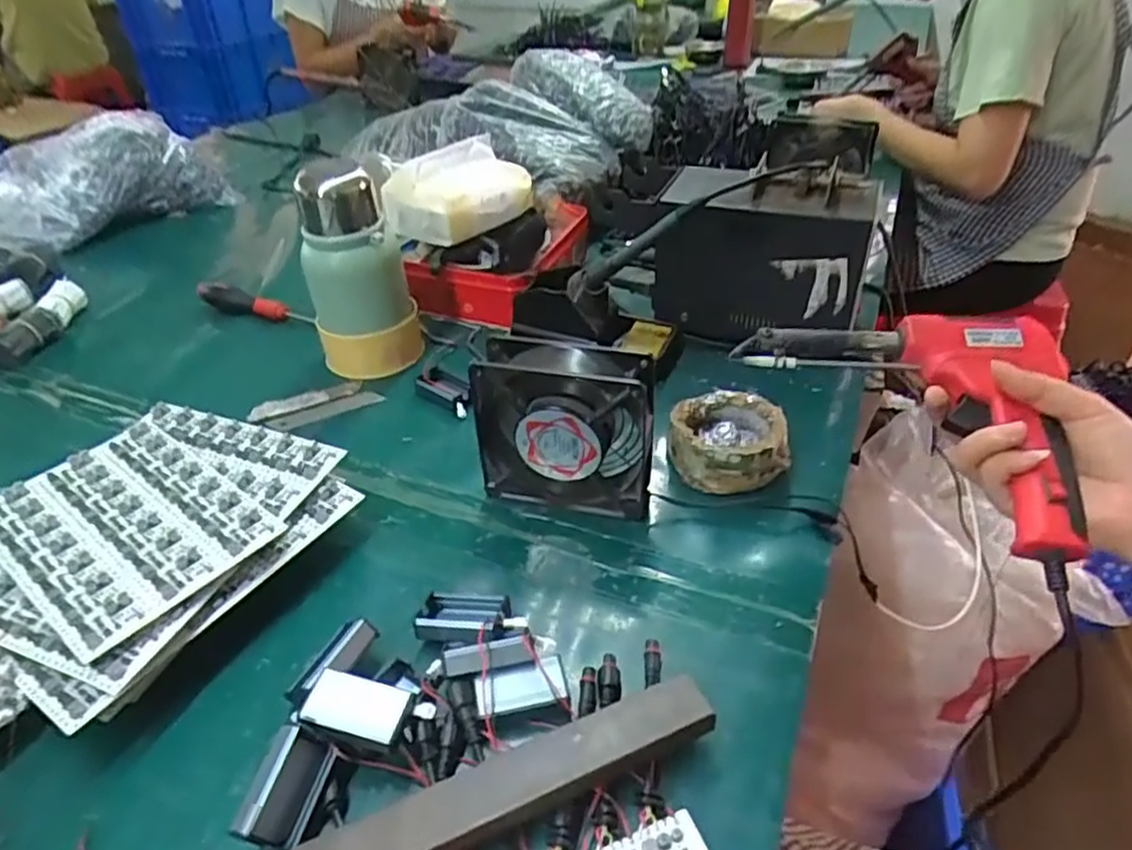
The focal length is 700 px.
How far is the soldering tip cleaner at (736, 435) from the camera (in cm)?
54.4
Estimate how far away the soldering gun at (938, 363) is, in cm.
42.0
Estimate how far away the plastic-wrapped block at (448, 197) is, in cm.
74.1
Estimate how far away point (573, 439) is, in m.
0.477
